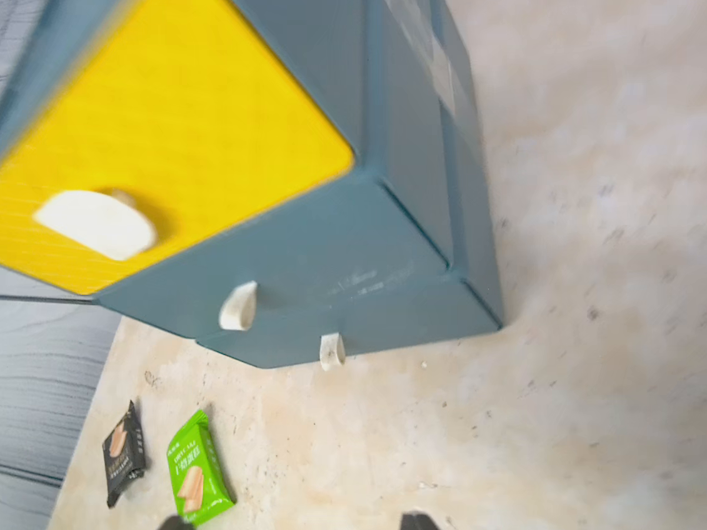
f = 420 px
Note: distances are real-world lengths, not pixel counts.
distance from pixel (287, 407) to pixel (462, 527): 13.6 cm.
depth at pixel (285, 505): 27.2 cm.
pixel (287, 407) depth value: 30.0 cm.
pixel (462, 527) depth (from camera): 21.4 cm.
pixel (597, 152) camera distance: 24.9 cm.
